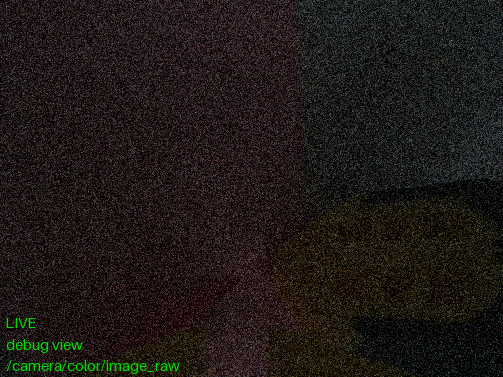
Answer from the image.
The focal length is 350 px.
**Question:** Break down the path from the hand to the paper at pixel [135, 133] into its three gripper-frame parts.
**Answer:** left by 2.4 centimetres, up by 5.4 centimetres, forward by 1.2 centimetres

